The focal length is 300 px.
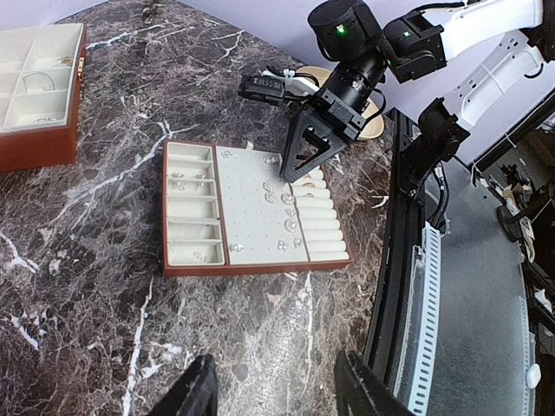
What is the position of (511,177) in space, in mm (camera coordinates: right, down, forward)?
(3215, -429, 3058)

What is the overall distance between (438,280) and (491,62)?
363 mm

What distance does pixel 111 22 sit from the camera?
0.444 metres

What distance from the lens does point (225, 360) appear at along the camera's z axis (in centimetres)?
24.9

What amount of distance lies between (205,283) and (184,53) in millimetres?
406

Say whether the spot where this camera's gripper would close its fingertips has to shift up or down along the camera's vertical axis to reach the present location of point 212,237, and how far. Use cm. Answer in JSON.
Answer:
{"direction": "up", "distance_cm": 2.7}

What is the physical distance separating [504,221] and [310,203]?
2.101ft

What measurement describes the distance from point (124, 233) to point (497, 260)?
719 millimetres

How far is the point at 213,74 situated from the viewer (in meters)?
0.461

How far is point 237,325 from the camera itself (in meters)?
0.272

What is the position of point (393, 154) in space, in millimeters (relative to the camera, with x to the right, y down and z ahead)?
(245, -109, 553)

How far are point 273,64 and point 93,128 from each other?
0.378 metres

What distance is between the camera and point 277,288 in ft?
1.016

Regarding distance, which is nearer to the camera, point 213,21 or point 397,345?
point 397,345

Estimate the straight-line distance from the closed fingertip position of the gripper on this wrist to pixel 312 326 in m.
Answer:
0.225

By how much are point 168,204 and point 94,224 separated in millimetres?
81

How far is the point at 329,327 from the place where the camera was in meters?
0.308

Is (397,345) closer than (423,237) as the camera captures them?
Yes

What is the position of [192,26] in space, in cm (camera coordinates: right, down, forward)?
(-16.4, -38.4, 53.0)

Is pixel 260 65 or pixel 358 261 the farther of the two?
pixel 260 65

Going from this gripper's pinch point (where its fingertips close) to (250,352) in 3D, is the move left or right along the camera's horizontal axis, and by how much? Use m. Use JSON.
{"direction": "left", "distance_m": 0.022}

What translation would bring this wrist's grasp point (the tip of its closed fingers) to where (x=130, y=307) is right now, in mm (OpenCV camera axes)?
(-129, 35, 148)

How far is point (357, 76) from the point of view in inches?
12.81

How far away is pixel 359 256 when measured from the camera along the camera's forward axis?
1.237ft

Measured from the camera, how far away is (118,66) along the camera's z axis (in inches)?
15.27

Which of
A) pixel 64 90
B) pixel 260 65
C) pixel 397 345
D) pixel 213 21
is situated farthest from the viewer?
pixel 213 21

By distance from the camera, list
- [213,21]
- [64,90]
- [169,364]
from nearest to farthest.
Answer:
[169,364], [64,90], [213,21]
